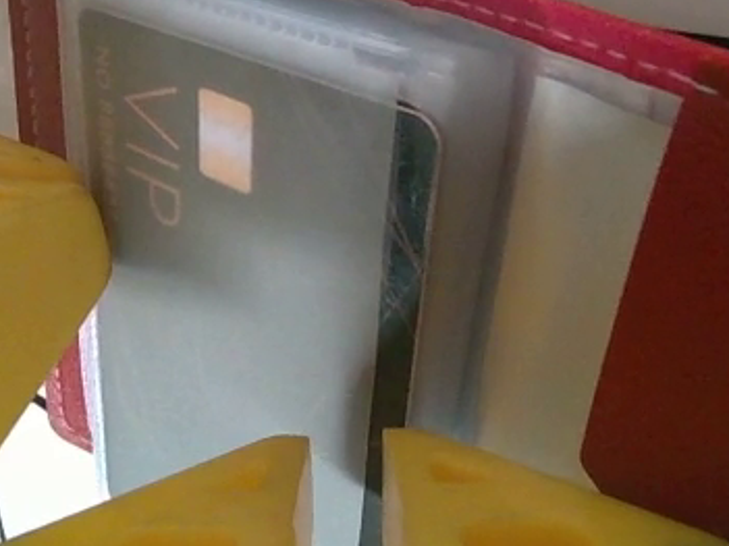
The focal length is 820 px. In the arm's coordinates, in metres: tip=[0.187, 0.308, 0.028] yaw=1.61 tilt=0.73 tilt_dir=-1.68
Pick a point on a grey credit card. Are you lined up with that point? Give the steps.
Grey credit card: pixel (266, 194)
Spot straight below the gripper: (369, 456)
Gap right in the picture: about -0.014 m
Gap up in the picture: about 0.031 m
Picture right, in the arm's axes = (cos(yaw), sin(yaw)) = (cos(1.61), sin(1.61)) = (-0.039, 0.999)
Picture up, in the arm's axes = (-sin(yaw), cos(yaw)) = (-0.999, -0.039)
Move = gap right * picture right + gap up * picture up = -0.014 * (-0.039, 0.999) + 0.031 * (-0.999, -0.039) = (-0.030, -0.015) m
Target = tip + move = (0.187, 0.308) + (-0.030, -0.015) = (0.157, 0.293) m
Length of the move = sqrt((-0.030)^2 + (-0.015)^2) = 0.034 m
Lined up (within 0.02 m)? 0.034 >= 0.02, so no
